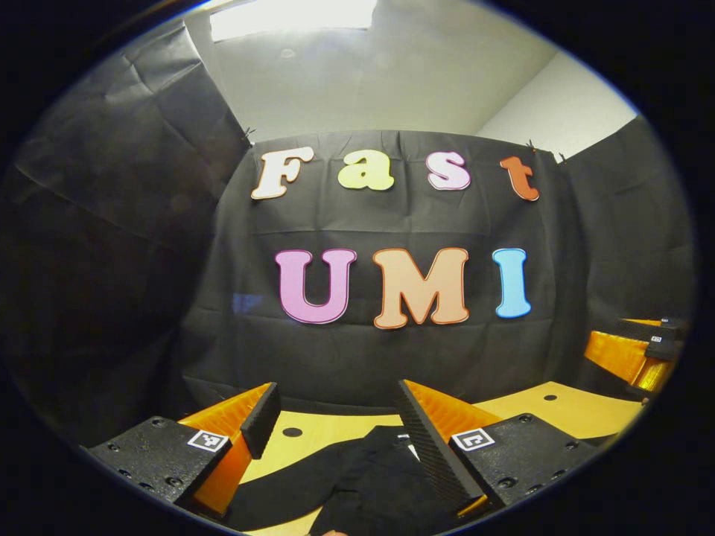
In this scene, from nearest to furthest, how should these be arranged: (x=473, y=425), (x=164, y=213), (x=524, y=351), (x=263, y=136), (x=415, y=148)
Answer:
(x=473, y=425) < (x=164, y=213) < (x=524, y=351) < (x=415, y=148) < (x=263, y=136)

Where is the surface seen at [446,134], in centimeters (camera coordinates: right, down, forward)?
(42.4, -69.8, 86.8)

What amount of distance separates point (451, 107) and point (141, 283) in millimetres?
2314

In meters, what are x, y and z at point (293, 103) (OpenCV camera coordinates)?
(-0.452, -1.430, 1.330)

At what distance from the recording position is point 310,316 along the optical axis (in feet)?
2.541

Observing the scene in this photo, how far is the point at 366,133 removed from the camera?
0.919m

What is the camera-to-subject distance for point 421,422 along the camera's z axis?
86 mm

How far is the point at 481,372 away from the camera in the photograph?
2.233ft

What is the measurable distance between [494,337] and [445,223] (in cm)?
48.8

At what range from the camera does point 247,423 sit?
0.262 feet

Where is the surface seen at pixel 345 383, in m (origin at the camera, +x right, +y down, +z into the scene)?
(-0.033, 0.443, 0.712)

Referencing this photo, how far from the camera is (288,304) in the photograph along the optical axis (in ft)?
2.593

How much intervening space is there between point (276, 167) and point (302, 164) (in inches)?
4.75

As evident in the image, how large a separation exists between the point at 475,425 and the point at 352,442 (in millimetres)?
526

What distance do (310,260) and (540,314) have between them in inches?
35.67

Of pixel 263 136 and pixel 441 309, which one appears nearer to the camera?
pixel 441 309

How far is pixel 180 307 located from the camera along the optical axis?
2.214ft

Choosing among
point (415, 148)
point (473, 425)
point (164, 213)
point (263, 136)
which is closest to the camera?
point (473, 425)

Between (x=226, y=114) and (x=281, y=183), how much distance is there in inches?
17.70

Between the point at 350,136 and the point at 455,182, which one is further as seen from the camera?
the point at 350,136

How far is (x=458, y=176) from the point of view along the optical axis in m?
0.815

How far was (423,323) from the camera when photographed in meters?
0.724

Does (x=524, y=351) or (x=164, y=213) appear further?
(x=524, y=351)
